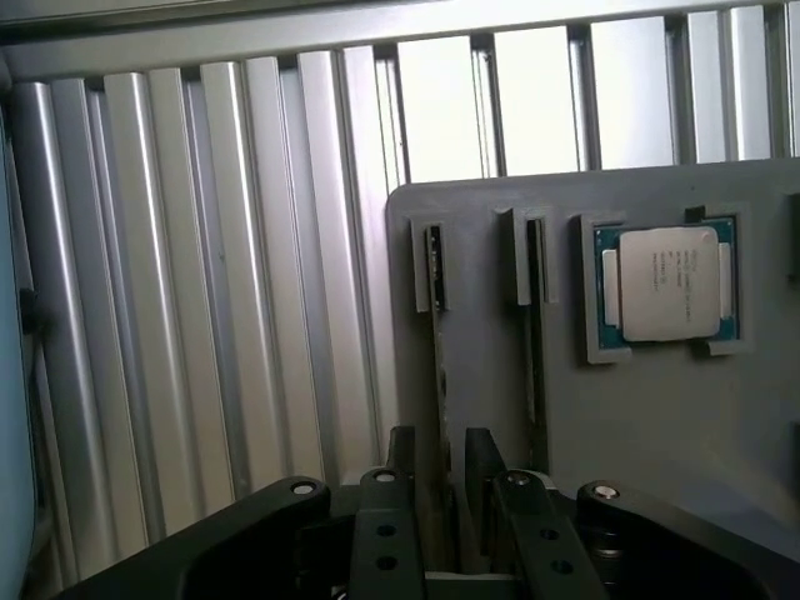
width (the processor chip): 3.7 cm
depth reading for the processor chip: 18.3 cm
